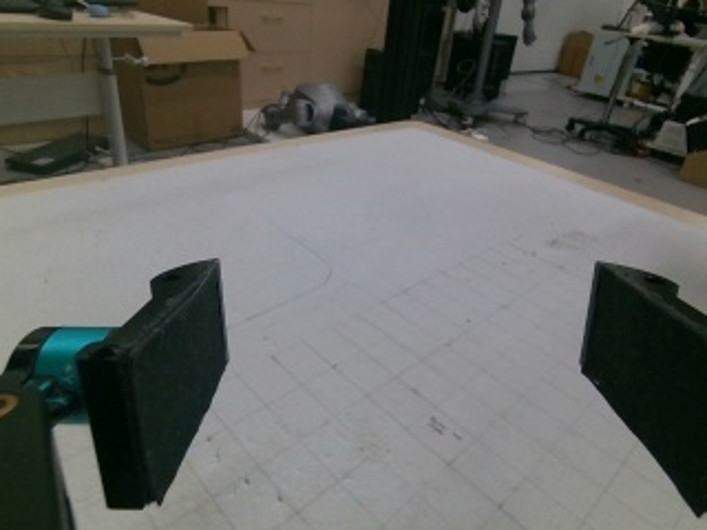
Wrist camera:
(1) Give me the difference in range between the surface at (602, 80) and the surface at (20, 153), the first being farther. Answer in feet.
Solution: 7.1 feet.
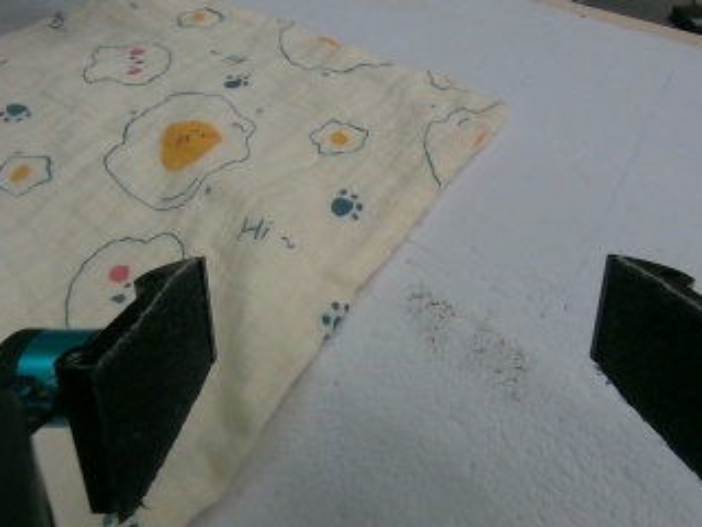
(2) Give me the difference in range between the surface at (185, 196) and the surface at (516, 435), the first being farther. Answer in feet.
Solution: 0.2 feet.
